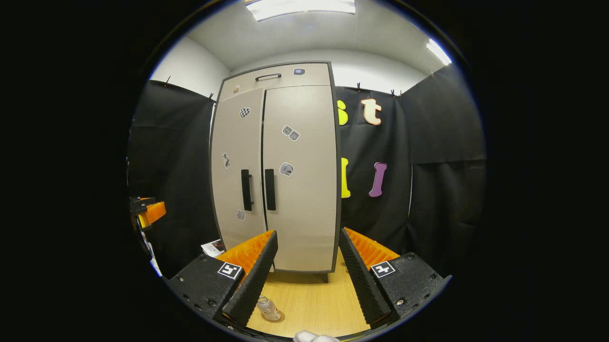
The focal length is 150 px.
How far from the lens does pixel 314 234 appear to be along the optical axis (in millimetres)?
479

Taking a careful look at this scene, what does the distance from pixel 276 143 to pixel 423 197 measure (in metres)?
1.161

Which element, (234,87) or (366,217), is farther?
(366,217)

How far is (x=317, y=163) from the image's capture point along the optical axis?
1.474 ft

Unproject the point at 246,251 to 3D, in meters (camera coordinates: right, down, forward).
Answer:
(-0.048, 0.064, 0.097)

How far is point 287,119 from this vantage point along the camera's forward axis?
1.424 feet

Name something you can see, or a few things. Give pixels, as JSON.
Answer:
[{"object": "small clear bottle", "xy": [269, 308]}]

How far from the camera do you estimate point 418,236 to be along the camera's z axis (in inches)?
32.79

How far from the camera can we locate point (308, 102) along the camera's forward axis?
1.384 ft

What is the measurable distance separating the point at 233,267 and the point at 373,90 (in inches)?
56.20

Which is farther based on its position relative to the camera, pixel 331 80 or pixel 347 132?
pixel 347 132

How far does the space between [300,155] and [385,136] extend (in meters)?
0.885

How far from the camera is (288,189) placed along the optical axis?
462 millimetres

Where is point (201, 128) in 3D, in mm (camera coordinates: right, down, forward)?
(-673, -398, 676)

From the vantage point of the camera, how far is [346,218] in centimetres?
105.5

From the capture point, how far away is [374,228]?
3.498ft

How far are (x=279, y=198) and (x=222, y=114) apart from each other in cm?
46.2

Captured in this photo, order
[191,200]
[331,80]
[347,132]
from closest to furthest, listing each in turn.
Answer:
[331,80] < [191,200] < [347,132]
